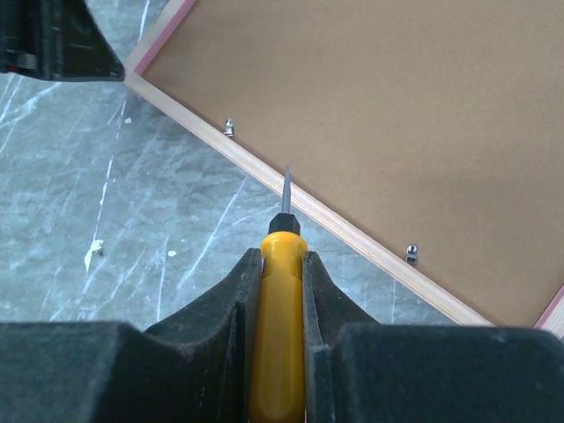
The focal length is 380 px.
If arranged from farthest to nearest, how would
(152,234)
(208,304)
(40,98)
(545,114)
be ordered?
(40,98) → (152,234) → (545,114) → (208,304)

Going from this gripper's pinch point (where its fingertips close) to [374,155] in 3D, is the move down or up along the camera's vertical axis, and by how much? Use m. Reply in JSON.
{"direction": "up", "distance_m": 0.065}

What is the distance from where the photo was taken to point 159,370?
32mm

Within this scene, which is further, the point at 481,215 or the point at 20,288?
the point at 20,288

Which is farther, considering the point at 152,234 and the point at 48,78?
the point at 152,234

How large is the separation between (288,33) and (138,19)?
0.548 ft

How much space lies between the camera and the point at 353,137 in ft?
1.06

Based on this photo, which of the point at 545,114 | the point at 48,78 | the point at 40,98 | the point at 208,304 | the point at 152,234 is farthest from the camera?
the point at 40,98

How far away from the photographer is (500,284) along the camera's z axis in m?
0.29

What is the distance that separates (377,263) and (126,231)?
0.773 feet

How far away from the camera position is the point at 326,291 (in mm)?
98

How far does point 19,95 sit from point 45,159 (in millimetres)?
85

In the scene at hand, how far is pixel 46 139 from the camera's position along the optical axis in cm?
40.6

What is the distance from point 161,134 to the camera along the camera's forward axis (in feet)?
1.24

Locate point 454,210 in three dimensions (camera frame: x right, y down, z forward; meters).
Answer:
(0.140, -0.001, 0.303)

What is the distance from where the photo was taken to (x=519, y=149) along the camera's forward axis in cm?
29.4

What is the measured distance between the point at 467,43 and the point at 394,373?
354 millimetres

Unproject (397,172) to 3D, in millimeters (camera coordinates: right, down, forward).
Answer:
(96, -33, 313)

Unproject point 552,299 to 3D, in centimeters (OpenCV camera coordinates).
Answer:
(20.7, 6.7, 28.1)

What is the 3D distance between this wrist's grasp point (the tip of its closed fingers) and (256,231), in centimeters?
19.3

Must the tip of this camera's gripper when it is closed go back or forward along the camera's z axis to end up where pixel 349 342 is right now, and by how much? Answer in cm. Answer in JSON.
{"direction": "back", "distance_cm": 11.6}

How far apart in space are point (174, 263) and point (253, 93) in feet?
0.56

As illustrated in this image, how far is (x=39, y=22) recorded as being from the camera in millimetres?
250

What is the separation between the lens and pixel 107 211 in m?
0.38

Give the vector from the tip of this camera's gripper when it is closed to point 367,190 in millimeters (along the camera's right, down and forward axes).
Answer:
(71, -35, 168)

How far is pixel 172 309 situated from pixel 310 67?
251 mm
